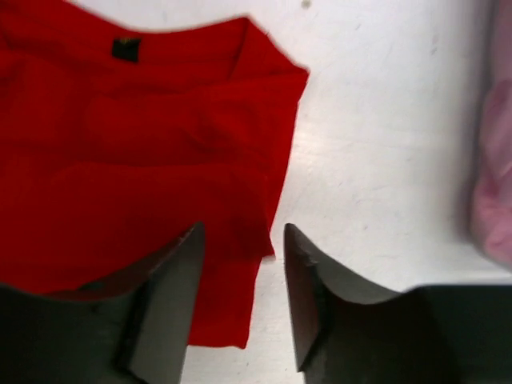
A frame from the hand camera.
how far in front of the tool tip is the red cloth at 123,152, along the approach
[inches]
3.0 inches.
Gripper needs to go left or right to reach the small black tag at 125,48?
Left.
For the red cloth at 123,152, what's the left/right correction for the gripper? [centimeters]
Left 8.4 centimeters.
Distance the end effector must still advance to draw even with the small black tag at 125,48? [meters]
0.123 meters.
